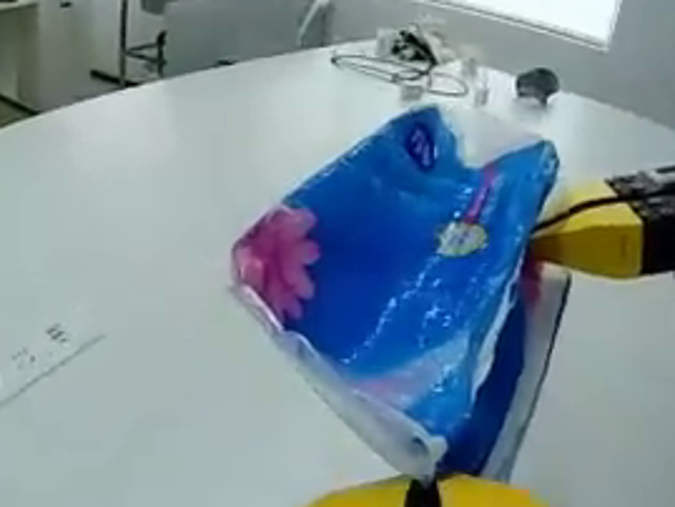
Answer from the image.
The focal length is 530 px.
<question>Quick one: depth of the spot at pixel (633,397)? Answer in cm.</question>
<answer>approximately 43.7 cm</answer>
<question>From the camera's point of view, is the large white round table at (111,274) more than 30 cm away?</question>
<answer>yes</answer>
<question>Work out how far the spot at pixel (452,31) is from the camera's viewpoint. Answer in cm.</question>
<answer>approximately 215.3 cm</answer>
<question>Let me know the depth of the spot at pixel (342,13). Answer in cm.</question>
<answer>approximately 242.0 cm</answer>
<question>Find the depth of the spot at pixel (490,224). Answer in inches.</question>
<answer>approximately 6.4 in</answer>
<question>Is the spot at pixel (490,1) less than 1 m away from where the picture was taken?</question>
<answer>no</answer>
